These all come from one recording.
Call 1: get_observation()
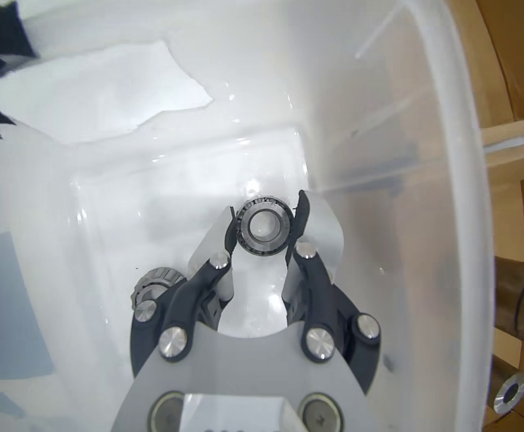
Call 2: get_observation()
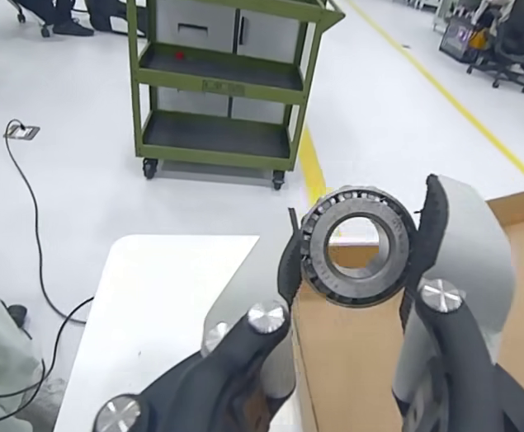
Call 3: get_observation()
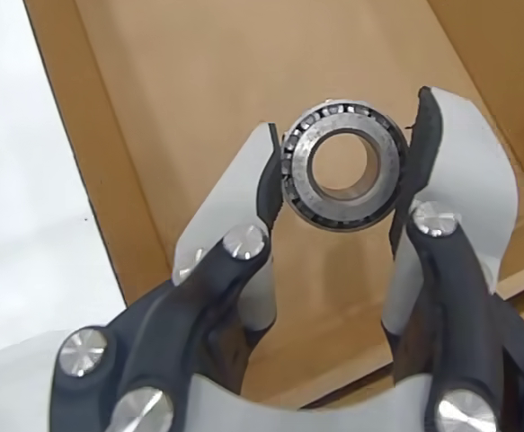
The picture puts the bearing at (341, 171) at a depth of 0.230 m.
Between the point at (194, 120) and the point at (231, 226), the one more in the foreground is the point at (231, 226).
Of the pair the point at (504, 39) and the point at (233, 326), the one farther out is the point at (504, 39).
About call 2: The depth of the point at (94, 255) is 1.390 m.
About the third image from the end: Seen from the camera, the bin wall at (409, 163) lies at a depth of 0.067 m.
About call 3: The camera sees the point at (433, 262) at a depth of 0.079 m.
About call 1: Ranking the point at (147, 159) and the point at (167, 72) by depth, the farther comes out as the point at (147, 159).
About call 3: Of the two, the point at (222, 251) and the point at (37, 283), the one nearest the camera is the point at (222, 251).
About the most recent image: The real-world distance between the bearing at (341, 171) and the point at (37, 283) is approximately 0.173 m.
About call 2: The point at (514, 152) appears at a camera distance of 2.282 m.
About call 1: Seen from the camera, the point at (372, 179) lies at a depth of 0.088 m.
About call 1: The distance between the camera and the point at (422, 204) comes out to 0.065 m.
